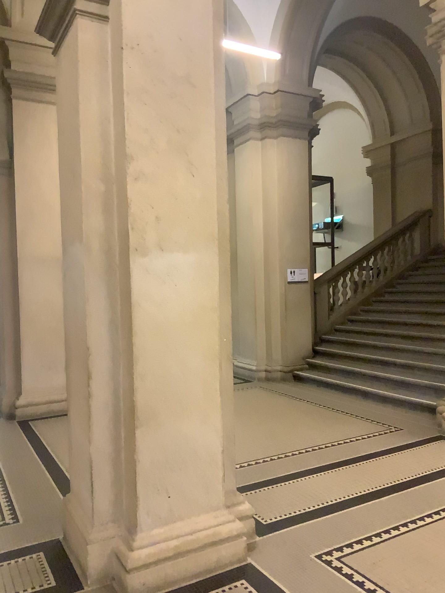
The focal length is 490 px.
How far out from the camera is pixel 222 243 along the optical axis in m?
2.96

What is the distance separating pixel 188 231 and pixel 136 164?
0.45 m

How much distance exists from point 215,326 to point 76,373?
0.82m

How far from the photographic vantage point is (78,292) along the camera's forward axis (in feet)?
8.87

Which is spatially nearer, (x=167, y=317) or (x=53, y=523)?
(x=167, y=317)

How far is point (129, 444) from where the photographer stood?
2.71 metres

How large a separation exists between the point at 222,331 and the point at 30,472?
2302 millimetres

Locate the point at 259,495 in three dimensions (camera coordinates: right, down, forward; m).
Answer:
(0.28, 1.49, 3.57)

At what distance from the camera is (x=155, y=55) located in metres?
2.65

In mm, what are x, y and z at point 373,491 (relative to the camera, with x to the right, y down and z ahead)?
(1107, 1469, 3611)

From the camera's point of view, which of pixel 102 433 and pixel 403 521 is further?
pixel 403 521

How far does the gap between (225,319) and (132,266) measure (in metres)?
0.72

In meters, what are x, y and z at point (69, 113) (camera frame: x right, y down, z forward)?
(-0.82, -0.95, 2.65)

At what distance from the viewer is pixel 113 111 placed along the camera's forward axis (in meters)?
2.60

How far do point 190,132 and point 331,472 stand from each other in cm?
285

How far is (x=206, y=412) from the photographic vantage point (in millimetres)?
2818

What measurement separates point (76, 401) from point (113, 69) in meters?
1.79

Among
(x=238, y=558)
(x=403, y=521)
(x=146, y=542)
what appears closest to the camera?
(x=146, y=542)

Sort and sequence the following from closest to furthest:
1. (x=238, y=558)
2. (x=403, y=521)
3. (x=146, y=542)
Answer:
(x=146, y=542) < (x=238, y=558) < (x=403, y=521)

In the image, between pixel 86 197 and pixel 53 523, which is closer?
pixel 86 197

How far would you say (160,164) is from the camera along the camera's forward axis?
266 centimetres

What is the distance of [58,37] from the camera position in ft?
9.23

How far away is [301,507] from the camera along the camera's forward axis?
338 centimetres
